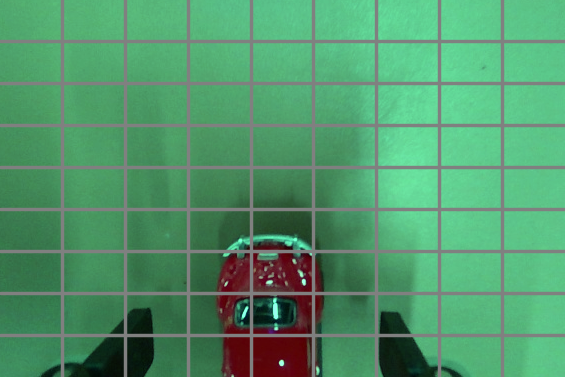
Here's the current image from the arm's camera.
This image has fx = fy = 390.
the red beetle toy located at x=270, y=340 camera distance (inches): 6
